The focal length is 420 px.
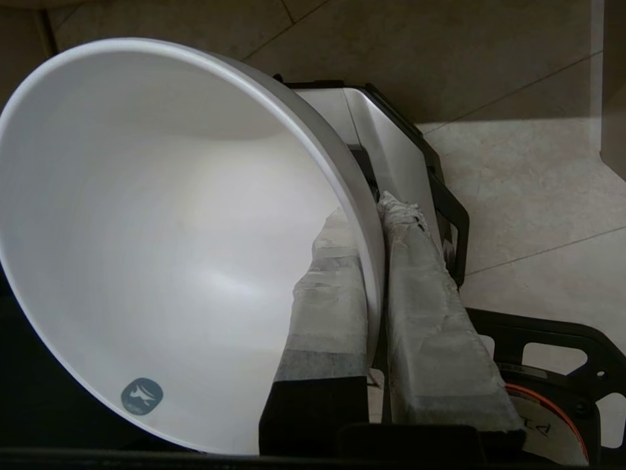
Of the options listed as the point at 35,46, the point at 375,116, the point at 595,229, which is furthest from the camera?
the point at 35,46

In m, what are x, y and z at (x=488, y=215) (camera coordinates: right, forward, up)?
(0.373, 0.872, 0.041)

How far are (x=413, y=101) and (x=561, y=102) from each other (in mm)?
277

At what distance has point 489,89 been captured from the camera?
0.789 meters

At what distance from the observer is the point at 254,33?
91.4 centimetres

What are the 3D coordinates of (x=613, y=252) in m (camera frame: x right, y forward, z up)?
(0.605, 0.804, -0.036)

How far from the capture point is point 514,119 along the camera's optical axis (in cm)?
79.0

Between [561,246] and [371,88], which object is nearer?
[371,88]

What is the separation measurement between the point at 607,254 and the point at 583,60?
0.382m

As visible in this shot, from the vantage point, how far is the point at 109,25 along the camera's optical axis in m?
1.040

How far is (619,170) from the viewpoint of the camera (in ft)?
1.993

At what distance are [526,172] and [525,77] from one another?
180mm

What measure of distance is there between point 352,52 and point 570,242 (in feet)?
1.947

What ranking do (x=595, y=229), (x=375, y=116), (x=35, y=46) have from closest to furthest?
(x=375, y=116)
(x=595, y=229)
(x=35, y=46)

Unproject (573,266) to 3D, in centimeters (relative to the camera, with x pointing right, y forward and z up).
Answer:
(54.5, 84.2, -6.5)

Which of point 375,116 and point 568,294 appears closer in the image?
point 375,116

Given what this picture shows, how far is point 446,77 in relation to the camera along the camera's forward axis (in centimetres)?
81.1

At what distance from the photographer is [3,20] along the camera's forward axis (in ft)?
3.333

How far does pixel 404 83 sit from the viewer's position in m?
0.844

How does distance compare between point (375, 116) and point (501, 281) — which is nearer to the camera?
point (375, 116)

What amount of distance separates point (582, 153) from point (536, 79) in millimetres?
165

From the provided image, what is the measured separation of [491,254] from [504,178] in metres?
0.172

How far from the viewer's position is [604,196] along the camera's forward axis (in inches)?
30.58
